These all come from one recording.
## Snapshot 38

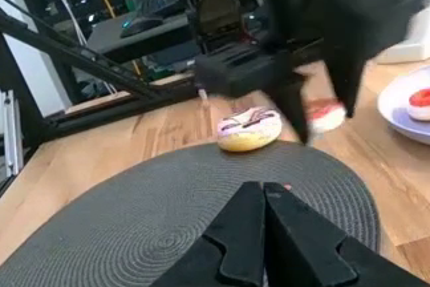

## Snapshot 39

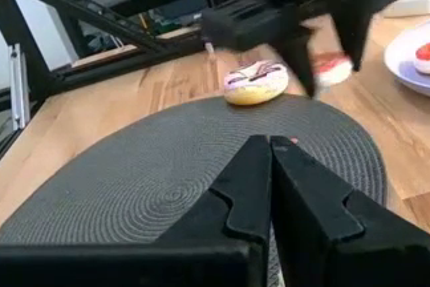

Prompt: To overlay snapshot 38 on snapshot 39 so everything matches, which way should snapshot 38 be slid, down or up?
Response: up

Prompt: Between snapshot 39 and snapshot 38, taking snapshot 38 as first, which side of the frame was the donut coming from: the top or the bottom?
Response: the bottom

